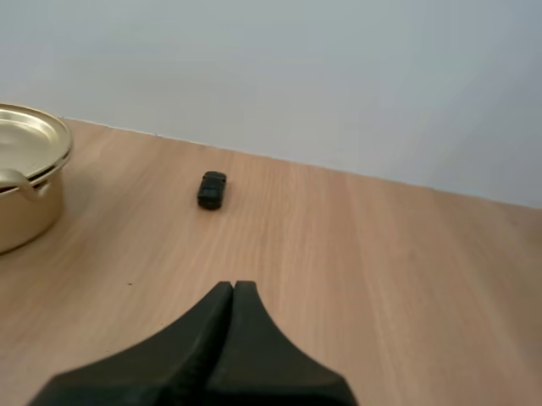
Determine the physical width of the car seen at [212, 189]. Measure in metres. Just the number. 0.027
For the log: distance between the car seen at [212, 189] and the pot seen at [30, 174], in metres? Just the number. 0.166
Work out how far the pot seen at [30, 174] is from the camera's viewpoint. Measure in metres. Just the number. 0.242
